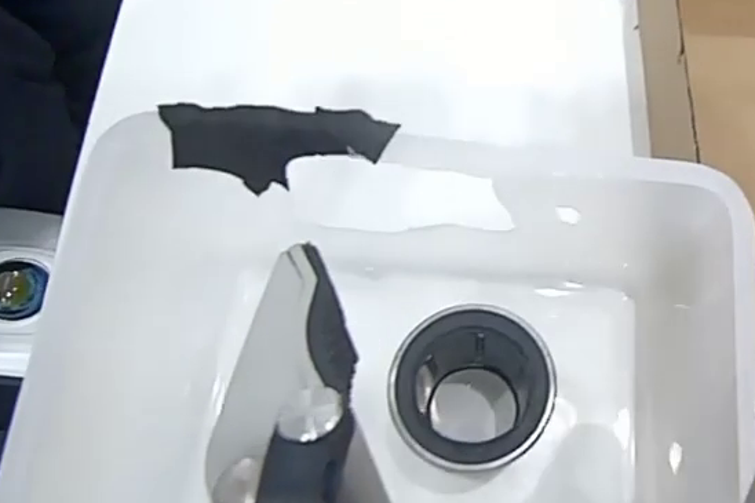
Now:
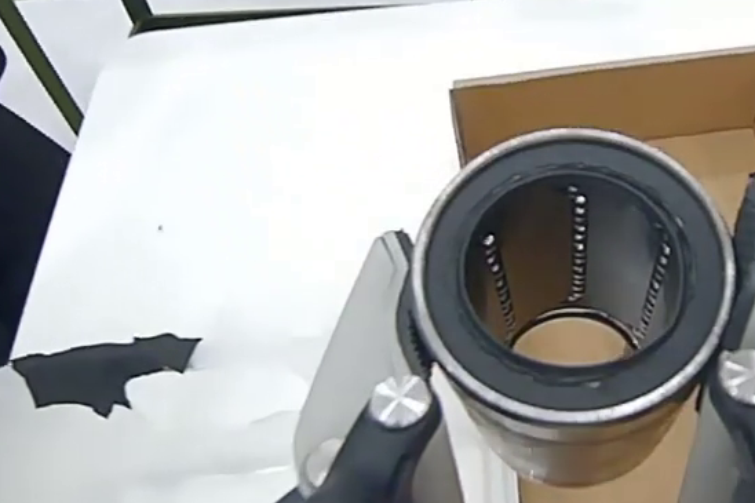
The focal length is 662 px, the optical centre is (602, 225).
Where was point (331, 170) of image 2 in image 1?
out of view
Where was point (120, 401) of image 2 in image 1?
[279, 179]
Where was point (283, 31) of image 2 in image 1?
out of view
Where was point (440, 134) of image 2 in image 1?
out of view
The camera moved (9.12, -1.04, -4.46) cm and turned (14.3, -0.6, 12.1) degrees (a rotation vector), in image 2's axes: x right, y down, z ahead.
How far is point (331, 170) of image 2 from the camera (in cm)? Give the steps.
Match in image 1: out of view, so can't triangulate
Depth ≈ 42.7 cm
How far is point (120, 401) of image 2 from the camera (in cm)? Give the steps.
Match in image 1: (279, 179)
Lens distortion: too large to triangulate
Depth ≈ 25.0 cm
